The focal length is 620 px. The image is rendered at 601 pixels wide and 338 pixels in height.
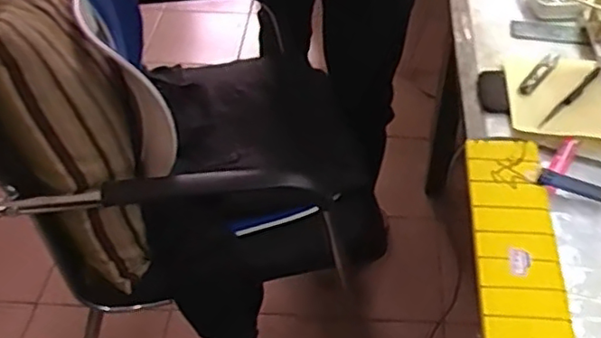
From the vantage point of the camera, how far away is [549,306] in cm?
55.3

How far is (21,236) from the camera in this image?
1733 millimetres

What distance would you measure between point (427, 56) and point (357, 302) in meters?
0.803

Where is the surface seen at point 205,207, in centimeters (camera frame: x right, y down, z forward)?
(-13.2, 5.7, 87.9)

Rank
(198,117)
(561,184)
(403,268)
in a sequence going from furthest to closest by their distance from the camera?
(403,268), (198,117), (561,184)

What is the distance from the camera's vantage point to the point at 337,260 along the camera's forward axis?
95.4 centimetres

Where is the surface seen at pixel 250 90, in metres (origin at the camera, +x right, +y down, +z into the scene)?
(-0.094, -0.148, 1.244)

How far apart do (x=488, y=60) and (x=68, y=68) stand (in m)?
0.555

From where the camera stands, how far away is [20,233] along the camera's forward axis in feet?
5.676

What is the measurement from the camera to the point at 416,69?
175.7cm

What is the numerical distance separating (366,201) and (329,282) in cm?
28.1

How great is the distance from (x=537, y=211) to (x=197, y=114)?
0.699m

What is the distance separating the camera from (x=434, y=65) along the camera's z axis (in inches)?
69.06

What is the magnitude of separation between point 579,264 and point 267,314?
778 millimetres

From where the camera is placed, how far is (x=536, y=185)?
0.662 metres

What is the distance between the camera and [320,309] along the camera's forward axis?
4.110 ft

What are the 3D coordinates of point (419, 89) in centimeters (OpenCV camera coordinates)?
(34.5, -22.0, 178.5)

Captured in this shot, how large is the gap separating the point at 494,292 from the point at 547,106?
297mm

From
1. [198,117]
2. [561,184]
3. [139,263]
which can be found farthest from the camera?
[198,117]

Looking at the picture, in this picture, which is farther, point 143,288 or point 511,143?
point 143,288

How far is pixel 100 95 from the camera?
0.872 m

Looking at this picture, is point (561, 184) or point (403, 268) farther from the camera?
point (403, 268)

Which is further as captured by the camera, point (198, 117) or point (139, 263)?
point (198, 117)
